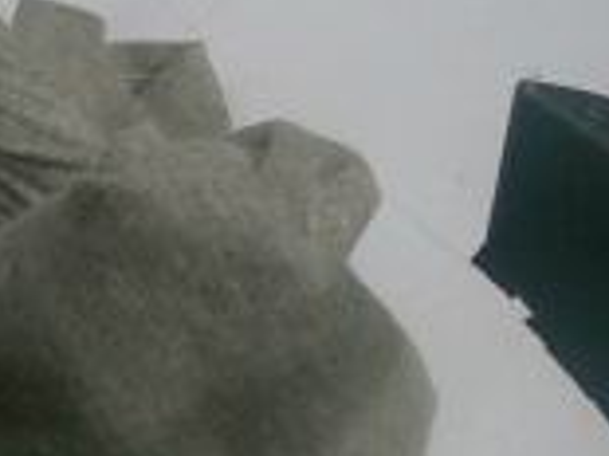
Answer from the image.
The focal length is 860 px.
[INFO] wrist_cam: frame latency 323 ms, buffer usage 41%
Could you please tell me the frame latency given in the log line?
323 ms
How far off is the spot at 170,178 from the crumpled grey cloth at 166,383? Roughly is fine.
around 26 mm
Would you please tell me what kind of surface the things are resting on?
They are on a smooth, pale surface with thin lines across it.
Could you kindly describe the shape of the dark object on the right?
It is angular, with straight edges and a small notch along its lower edge.
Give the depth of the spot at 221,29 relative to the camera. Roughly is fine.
around 310 mm
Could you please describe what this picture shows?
A crumpled grey-green cloth lies on the left of a pale surface, with part of a dark, angular object at the right edge.
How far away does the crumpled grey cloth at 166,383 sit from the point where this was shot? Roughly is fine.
around 96 mm
